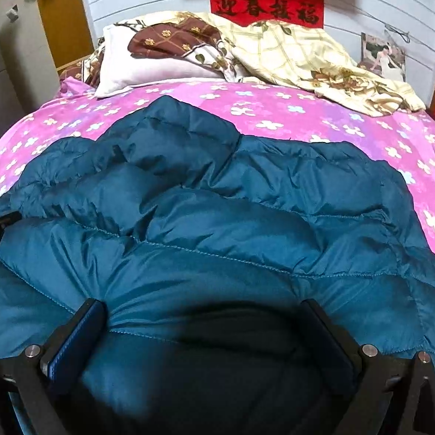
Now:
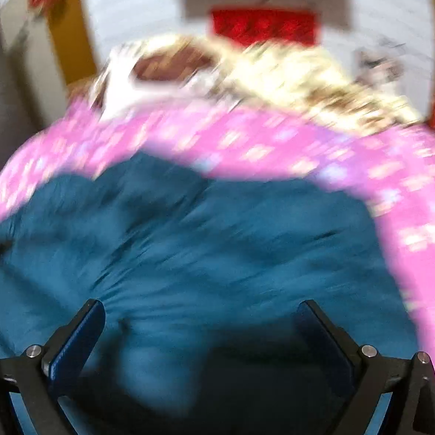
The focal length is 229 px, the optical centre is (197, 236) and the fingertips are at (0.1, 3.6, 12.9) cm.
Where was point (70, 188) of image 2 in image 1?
[64, 160]
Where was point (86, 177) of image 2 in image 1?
[82, 148]
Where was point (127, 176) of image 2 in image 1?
[137, 133]
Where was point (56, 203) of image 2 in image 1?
[49, 176]
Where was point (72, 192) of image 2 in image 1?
[66, 163]
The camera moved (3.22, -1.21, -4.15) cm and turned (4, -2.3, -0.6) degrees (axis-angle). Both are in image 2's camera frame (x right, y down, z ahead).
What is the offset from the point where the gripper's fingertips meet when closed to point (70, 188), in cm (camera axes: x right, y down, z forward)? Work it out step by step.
Same point in image 1: (64, 160)
Lens distortion: too large to triangulate
Depth: about 26.6 cm
Right of the camera: about -16.8 cm
Down from the camera: about -6.3 cm
Offset = (right, down, depth) - fingertips = (-16.8, -6.3, 26.6) - (0.1, 3.6, 12.9) = (-16.9, -9.9, 13.7) cm
Is that point where the fingertips would close? no
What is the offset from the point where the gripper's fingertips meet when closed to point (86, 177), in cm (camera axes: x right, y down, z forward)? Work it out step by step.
Same point in image 1: (82, 148)
Lens distortion: too large to triangulate
Depth: about 26.8 cm
Right of the camera: about -14.5 cm
Down from the camera: about -7.7 cm
Offset = (right, down, depth) - fingertips = (-14.5, -7.7, 26.8) - (0.1, 3.6, 12.9) = (-14.6, -11.3, 13.9) cm
Is that point where the fingertips would close? no
